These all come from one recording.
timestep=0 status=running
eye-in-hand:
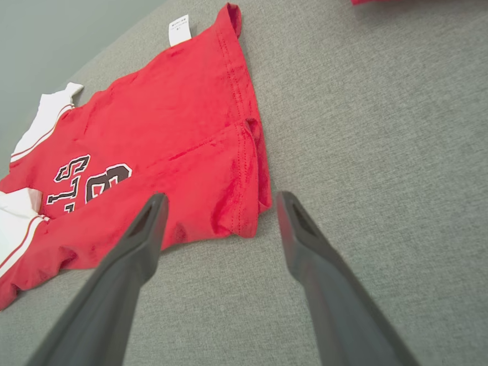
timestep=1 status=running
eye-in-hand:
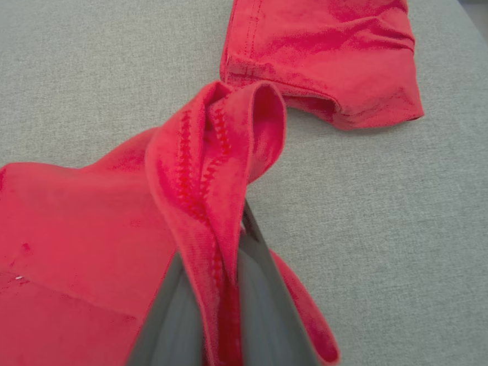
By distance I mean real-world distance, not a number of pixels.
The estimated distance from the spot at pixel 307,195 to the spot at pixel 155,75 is 6.6 in.
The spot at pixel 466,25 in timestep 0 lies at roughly 7.5 in from the camera.
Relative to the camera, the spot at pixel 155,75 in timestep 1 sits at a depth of 9.4 in.
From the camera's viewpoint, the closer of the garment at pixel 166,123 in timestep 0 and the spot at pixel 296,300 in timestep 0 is the spot at pixel 296,300 in timestep 0.
